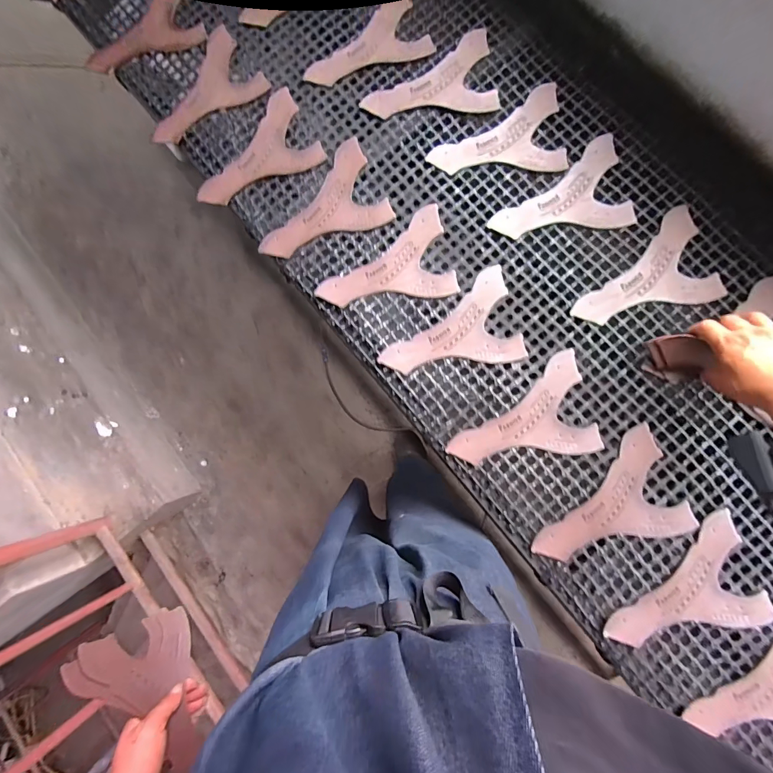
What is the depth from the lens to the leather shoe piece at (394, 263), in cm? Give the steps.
Opposite edges: (331, 304), (454, 271)
Actual span across the view ≈ 19.4 cm
Span in pixels = √((454 - 331)² + (304 - 271)²) = 127 px
Focal length ≈ 390 px
Depth = focal length × actual span / span in pixels = 390 × 19.4 / 127 = 59.6 cm
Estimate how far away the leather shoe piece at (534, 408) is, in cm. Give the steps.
Opposite edges: (470, 462), (596, 423)
Actual span across the view ≈ 18.7 cm
Span in pixels = √((596 - 470)² + (462 - 423)²) = 132 px
Depth = focal length × actual span / span in pixels = 390 × 18.7 / 132 = 55.2 cm
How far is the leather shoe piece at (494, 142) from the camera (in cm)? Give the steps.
Opposite edges: (437, 168), (564, 149)
Actual span across the view ≈ 19.8 cm
Span in pixels = √((564 - 437)² + (168 - 149)²) = 128 px
Depth = focal length × actual span / span in pixels = 390 × 19.8 / 128 = 60.3 cm
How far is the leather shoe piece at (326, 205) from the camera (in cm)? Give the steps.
Opposite edges: (273, 256), (386, 199)
Actual span across the view ≈ 19.4 cm
Span in pixels = √((386 - 273)² + (256 - 199)²) = 127 px
Depth = focal length × actual span / span in pixels = 390 × 19.4 / 127 = 59.6 cm
